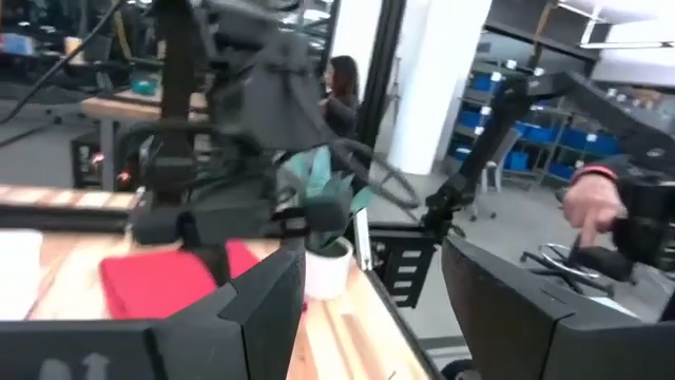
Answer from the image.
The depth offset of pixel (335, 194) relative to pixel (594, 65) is -4.68 metres.
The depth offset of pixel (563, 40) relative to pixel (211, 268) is 4.77 metres.
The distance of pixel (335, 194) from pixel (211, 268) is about 0.21 metres.
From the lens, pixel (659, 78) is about 4.54 metres away.
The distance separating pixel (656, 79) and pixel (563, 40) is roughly 1.29 metres.
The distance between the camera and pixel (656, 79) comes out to 4.57 metres.
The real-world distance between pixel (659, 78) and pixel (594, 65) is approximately 0.85 metres.
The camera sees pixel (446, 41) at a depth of 4.50 metres.
